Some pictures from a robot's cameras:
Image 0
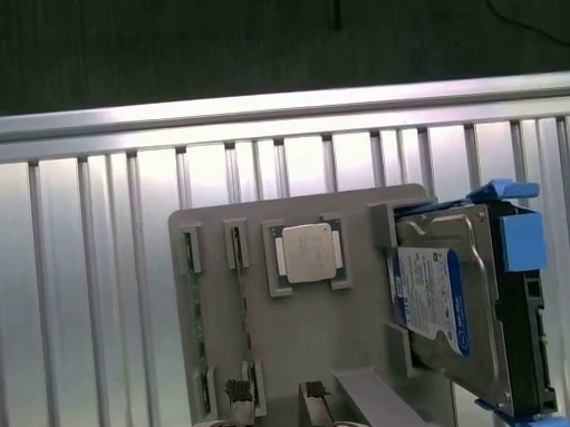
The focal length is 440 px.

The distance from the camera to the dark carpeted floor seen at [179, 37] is 1218 mm.
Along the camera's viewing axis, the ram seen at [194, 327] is 315 mm out.
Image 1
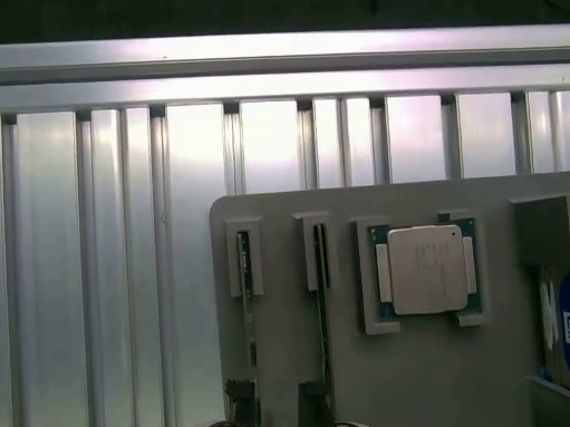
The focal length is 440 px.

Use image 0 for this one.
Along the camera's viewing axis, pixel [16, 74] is 1158 mm out.
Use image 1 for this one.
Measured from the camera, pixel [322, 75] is 245 mm away.
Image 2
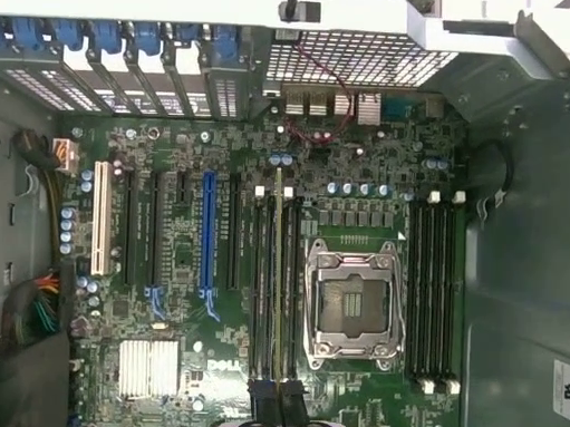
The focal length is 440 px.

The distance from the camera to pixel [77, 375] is 324 mm.
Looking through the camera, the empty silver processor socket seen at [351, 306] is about 348 mm away.
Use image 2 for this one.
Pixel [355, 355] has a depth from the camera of 344 mm.
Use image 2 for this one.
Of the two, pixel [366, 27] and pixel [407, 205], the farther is pixel [407, 205].
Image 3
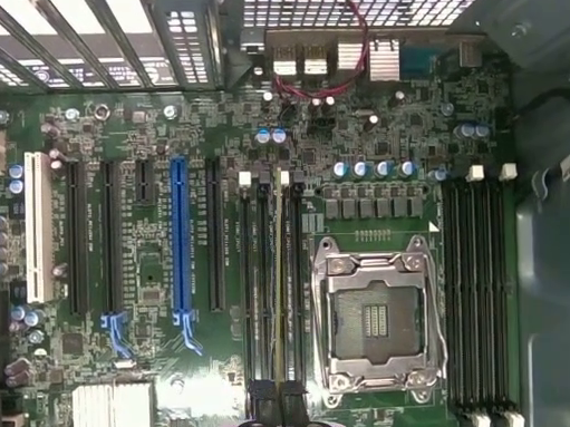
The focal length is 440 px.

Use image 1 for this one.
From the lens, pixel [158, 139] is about 236 mm away.
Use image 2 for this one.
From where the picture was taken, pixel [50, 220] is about 326 mm away.
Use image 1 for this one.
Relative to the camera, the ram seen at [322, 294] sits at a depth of 207 mm.
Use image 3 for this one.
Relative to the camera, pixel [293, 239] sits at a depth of 267 mm.
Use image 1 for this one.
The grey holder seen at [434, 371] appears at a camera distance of 230 mm.
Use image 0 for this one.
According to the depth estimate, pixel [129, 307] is 340 mm from the camera.
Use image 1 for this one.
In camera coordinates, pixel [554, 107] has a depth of 257 mm.
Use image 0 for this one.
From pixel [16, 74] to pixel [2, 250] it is 1053 mm.
